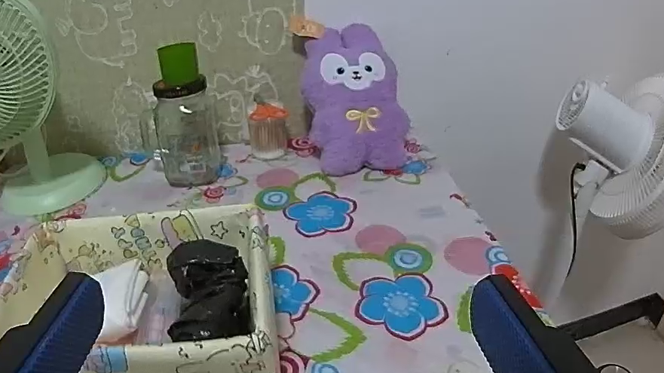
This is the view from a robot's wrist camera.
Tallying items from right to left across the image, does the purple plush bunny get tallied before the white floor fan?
No

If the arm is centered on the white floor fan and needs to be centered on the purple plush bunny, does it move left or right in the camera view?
Left

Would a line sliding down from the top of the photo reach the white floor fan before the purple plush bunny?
No

